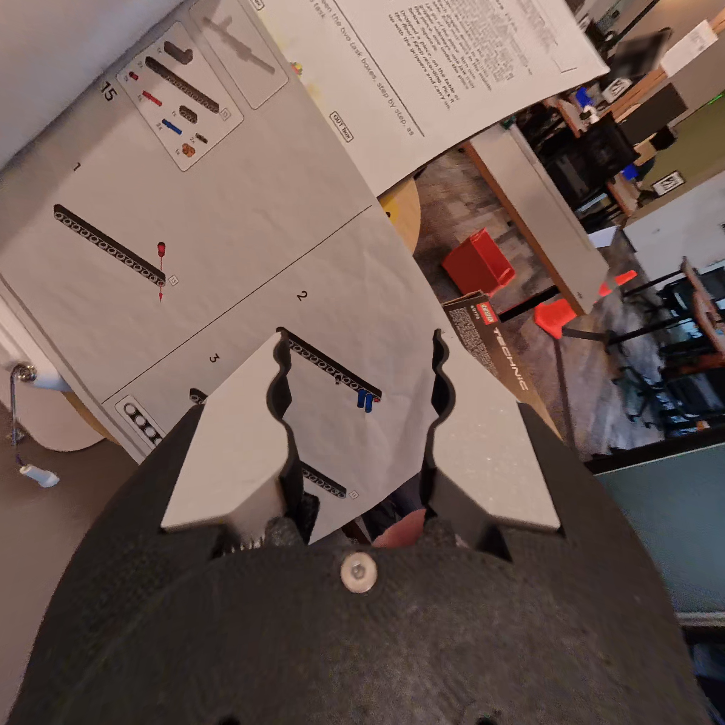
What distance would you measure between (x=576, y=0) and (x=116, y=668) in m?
4.812

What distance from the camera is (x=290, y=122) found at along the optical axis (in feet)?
0.476

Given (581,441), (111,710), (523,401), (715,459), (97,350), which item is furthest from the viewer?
(581,441)

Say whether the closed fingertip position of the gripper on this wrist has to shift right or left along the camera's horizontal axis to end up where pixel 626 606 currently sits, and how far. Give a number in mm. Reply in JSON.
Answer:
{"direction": "right", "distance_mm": 42}

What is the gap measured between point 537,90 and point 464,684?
0.901 feet

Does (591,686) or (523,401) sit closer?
(591,686)

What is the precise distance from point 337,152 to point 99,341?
0.517 feet

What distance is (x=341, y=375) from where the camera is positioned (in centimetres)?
16.2

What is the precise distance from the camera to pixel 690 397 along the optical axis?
9.257 ft

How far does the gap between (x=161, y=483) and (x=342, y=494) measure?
123 millimetres

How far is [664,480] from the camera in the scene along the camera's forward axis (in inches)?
13.59

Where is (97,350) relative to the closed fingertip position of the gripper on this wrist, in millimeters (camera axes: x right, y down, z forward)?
(-143, 8, 11)

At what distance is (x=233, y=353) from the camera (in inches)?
6.33

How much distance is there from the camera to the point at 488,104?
17.3 centimetres

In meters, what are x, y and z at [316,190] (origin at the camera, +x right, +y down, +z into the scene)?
(-0.023, -0.084, 0.148)

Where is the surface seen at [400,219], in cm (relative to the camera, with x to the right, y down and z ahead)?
(2.0, -7.7, 16.3)

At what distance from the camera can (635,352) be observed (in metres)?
4.030

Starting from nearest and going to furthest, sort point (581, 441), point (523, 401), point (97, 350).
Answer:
point (97, 350) < point (523, 401) < point (581, 441)

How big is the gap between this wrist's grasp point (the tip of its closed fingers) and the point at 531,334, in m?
2.815

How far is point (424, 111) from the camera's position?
0.528 feet

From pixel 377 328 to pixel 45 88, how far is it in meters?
0.187

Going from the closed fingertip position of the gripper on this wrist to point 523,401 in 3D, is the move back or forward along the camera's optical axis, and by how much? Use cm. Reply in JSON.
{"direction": "forward", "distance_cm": 9.9}

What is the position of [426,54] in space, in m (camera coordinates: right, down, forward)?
(0.035, -0.167, 0.165)

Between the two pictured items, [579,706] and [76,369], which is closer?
[579,706]

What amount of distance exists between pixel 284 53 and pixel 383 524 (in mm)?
425

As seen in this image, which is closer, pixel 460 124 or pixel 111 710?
pixel 111 710

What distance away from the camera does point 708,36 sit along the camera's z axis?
3.604 metres
